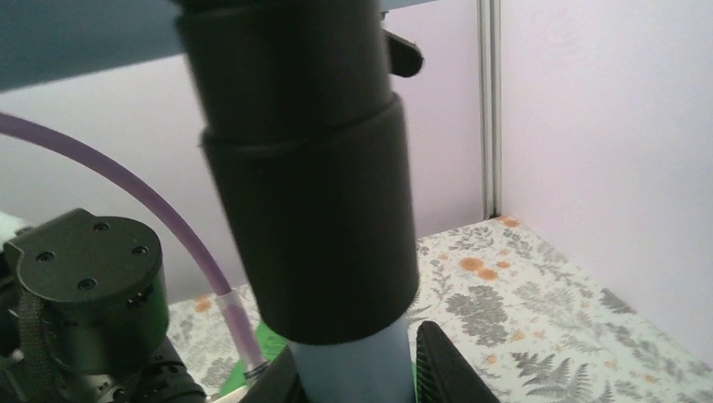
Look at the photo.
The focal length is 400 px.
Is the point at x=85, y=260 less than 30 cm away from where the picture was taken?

Yes

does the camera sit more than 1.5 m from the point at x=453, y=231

No

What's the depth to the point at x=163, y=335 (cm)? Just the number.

21.6

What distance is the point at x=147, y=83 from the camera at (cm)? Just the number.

63.1

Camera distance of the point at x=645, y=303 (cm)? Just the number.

52.5

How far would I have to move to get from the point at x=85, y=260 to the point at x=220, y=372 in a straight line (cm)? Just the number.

45.2

